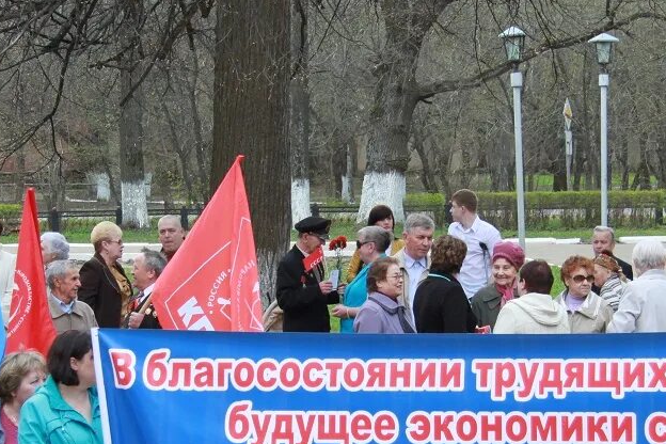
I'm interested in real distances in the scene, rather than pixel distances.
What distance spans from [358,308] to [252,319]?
1312 millimetres

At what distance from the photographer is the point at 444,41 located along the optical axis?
31477 mm

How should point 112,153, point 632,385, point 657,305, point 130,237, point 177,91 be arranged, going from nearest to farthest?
point 632,385, point 657,305, point 177,91, point 130,237, point 112,153

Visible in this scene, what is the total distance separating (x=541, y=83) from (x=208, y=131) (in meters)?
15.4

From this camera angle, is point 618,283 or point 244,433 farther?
point 618,283

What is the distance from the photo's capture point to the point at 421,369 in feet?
19.4

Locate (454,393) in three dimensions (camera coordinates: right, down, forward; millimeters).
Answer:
(489, 691, 5899)

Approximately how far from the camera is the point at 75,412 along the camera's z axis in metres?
5.66

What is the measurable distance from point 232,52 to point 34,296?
555cm

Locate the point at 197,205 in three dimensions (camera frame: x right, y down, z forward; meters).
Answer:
(-4.38, -0.53, 48.07)

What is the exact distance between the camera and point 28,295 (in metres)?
7.29

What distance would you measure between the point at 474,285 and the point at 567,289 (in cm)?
224

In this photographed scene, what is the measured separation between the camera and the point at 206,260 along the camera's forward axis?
27.5 ft

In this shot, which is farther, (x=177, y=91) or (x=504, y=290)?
(x=177, y=91)

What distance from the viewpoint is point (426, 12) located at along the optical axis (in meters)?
18.2

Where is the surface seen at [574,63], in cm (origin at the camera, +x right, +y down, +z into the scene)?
(692, -453, 4217)

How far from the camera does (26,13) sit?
483 inches

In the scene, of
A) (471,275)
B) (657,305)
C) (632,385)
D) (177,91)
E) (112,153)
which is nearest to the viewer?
(632,385)

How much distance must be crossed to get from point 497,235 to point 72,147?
1422 inches

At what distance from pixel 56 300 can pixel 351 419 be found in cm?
355

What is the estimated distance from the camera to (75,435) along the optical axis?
222 inches

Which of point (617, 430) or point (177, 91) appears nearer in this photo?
point (617, 430)

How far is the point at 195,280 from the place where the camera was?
8340mm
